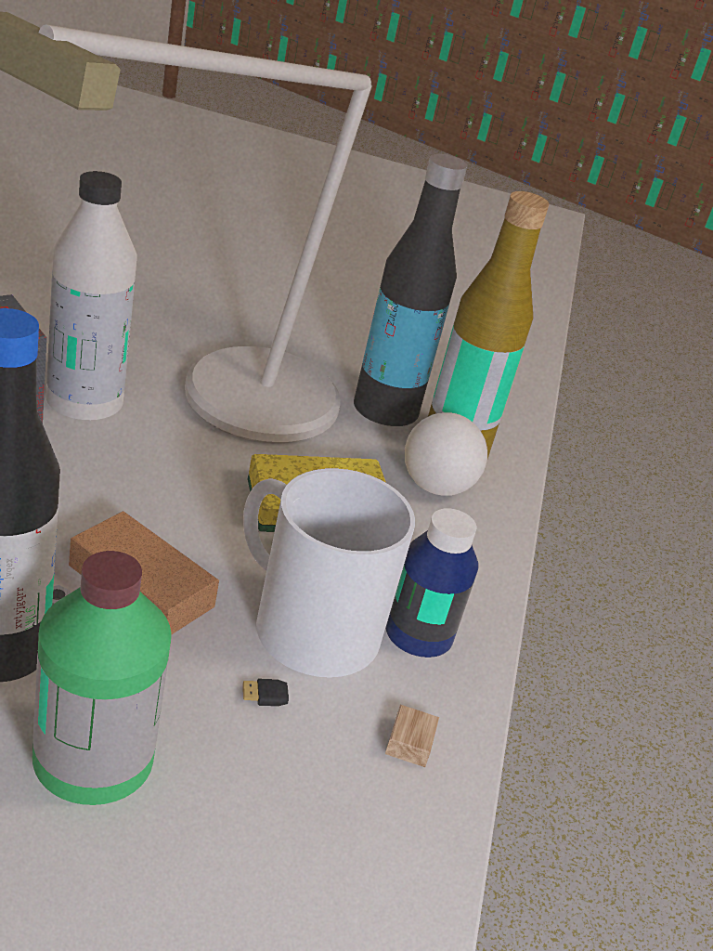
What depth does the camera see the surface at x=84, y=179 at in mm? Roughly is fine. Leave out the unit.
841
Give the depth of the box at pixel x=160, y=567 relative to the camera. Answer in mm. Roughly is fine. Leave out the unit.
771
what depth is the ball at pixel x=446, y=454 at
Answer in mm. Roughly is fine. Leave out the unit.
902
What depth would a depth sensor at the camera report for the surface at x=649, y=441 in mm? Roughly is fine. Leave out the unit.
2582
What's the z-distance of the bottle at pixel x=434, y=586 from the camera in mm? Roughly is fine. Leave out the unit.
753
What's nearer the camera in this picture, the surface at x=424, y=408 or the surface at x=8, y=618?
surface at x=8, y=618
Could you check if the surface at x=210, y=410 is closer to the camera than 2000 mm? Answer yes or no.
Yes.
